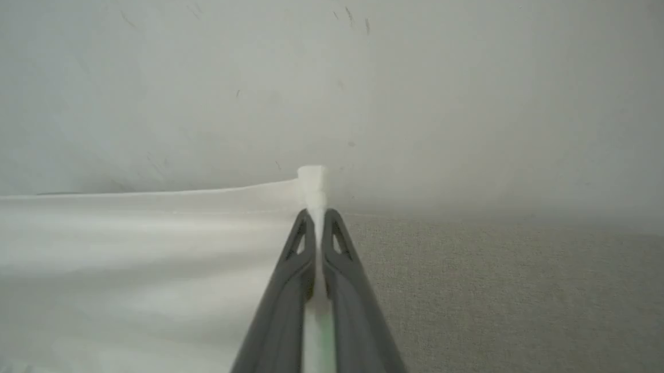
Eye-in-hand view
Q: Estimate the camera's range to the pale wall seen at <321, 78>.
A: About 33.0 centimeters.
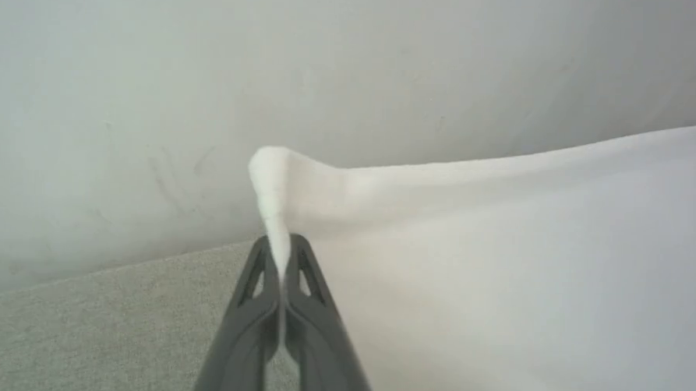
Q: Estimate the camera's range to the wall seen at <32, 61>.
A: About 19.5 centimeters.
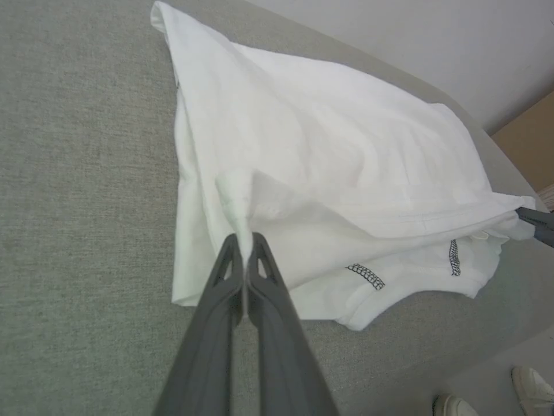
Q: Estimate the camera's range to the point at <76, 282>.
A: About 12.2 centimeters.
